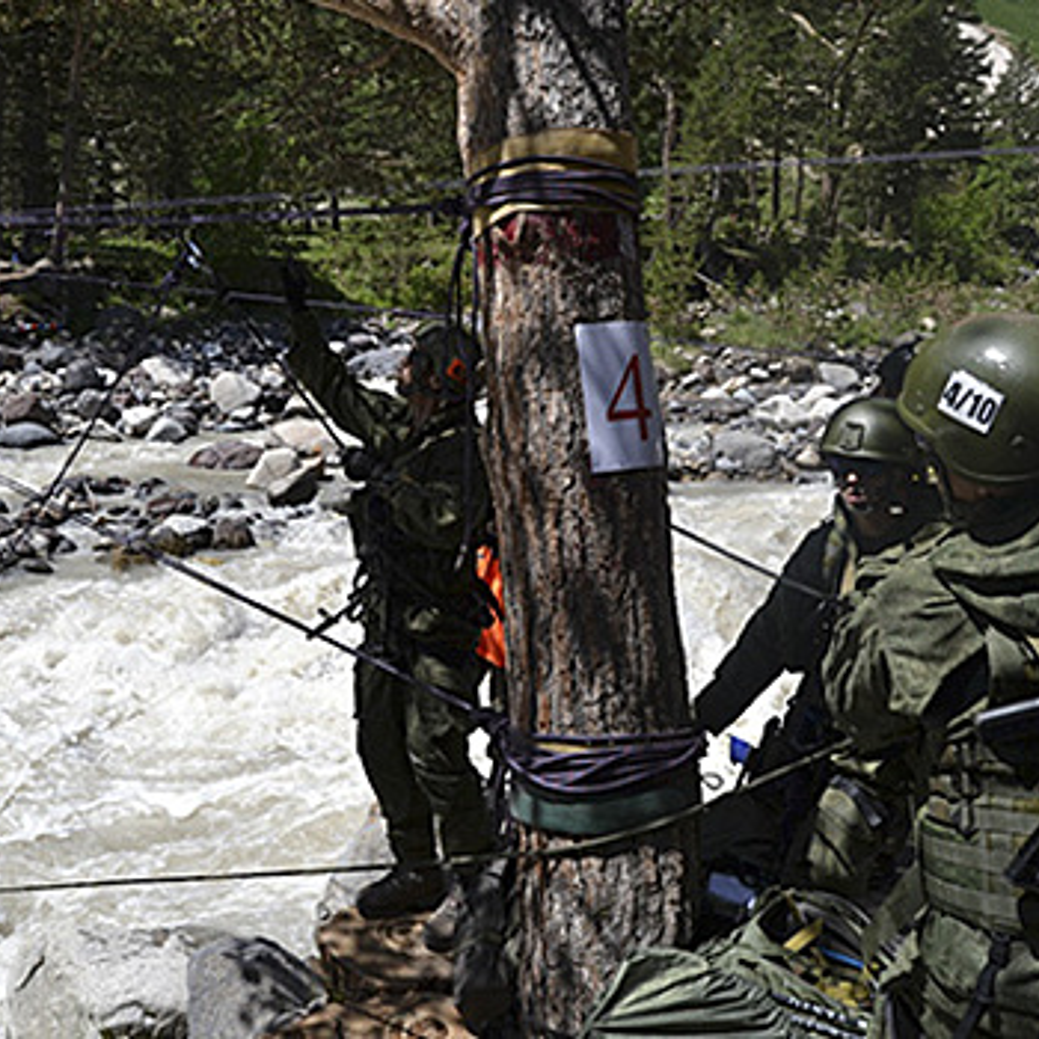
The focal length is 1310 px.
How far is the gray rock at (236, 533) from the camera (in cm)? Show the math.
Edges: (211, 533), (254, 534)
Real size: about 34.9 cm
Size in pixels = sqrt((254 - 211)^2 + (534 - 533)^2) = 43 px
Depth = focal length * real size / size in pixels = 1310 * 34.9 / 43 = 1063.2 cm
